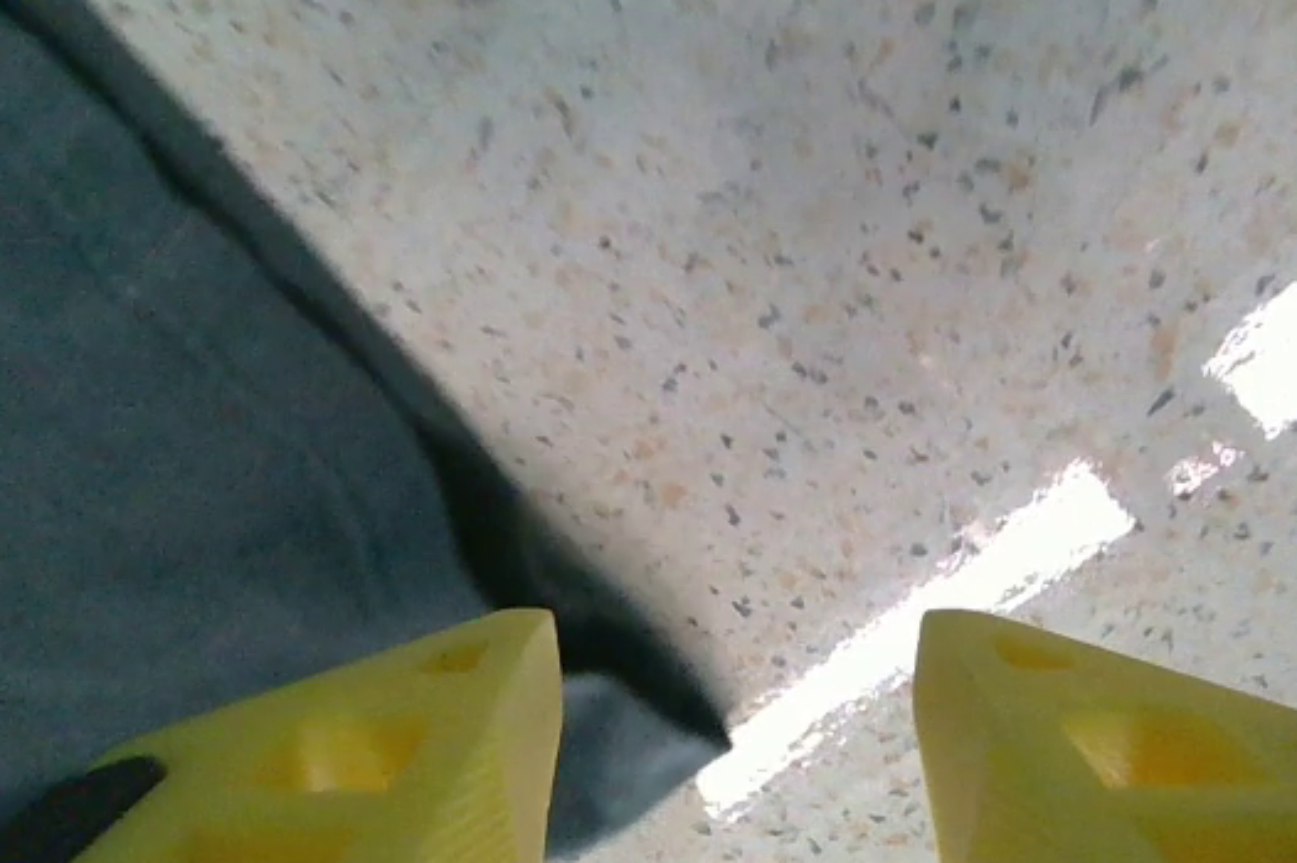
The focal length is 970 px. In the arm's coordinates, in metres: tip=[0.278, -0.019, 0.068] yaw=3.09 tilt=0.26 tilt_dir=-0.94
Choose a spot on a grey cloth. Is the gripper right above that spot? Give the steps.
Grey cloth: at (193, 504)
Spot straight below the gripper: (797, 429)
Error right in the picture: about -0.102 m
Error up in the picture: about -0.017 m
Picture right, in the arm's axes = (cos(yaw), sin(yaw)) = (cos(3.09), sin(3.09)) = (-0.999, 0.052)
Picture up, in the arm's axes = (-sin(yaw), cos(yaw)) = (-0.052, -0.999)
Move = error right * picture right + error up * picture up = -0.102 * (-0.999, 0.052) + (-0.017) * (-0.052, -0.999) = (0.103, 0.012) m
Target = tip + move = (0.278, -0.019) + (0.103, 0.012) = (0.381, -0.007) m
Length of the move = sqrt(0.103^2 + 0.012^2) = 0.104 m
Lined up (within 0.02 m)? 0.104 >= 0.02, so no
